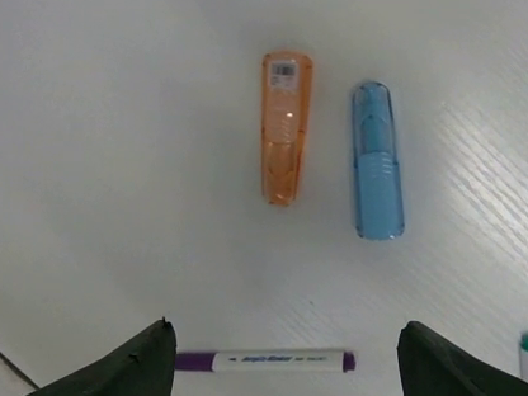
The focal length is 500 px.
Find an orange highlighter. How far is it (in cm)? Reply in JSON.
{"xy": [286, 144], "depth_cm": 27.9}
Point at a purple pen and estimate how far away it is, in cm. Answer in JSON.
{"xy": [262, 361], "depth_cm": 32.5}
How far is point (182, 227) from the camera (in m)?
0.316
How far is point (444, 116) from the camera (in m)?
0.268
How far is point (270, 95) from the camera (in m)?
0.273
